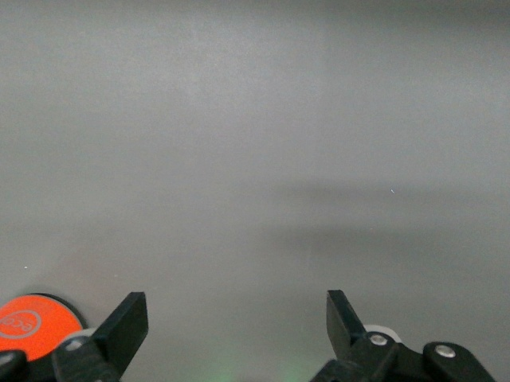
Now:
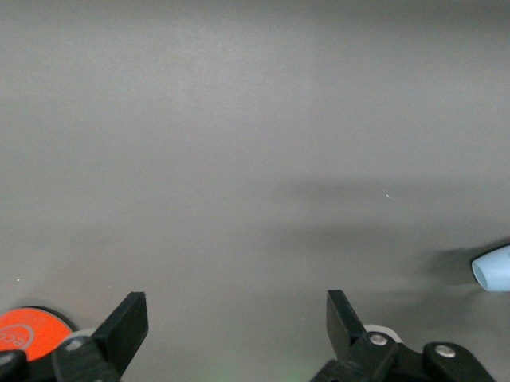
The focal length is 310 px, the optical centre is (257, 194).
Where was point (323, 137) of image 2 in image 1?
[331, 131]
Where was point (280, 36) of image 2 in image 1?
[290, 31]
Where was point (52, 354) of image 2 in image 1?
on the gripper
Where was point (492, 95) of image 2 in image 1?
[496, 94]
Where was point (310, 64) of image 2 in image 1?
[319, 59]
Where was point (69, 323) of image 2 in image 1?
[75, 311]
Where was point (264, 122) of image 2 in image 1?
[273, 115]
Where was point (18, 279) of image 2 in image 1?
[25, 267]
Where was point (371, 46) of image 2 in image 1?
[380, 43]
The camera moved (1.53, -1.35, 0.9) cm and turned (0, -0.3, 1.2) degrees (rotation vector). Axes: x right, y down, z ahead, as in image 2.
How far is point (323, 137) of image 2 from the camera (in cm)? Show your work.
Match in image 1: (331, 131)
Lens distortion: small
Without the rotation = (331, 131) rotated by (0, 0.3, -1.2) degrees = (331, 129)
Parallax in x = 331 - 323 = 8 px, too small to triangulate
Depth by eye ≈ 51.2 cm
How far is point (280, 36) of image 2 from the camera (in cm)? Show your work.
Match in image 1: (290, 31)
Lens distortion: small
Without the rotation = (290, 31) rotated by (0, 0.3, -1.2) degrees = (288, 30)
Parallax in x = 288 - 280 = 8 px, too small to triangulate
Depth by eye ≈ 47.7 cm
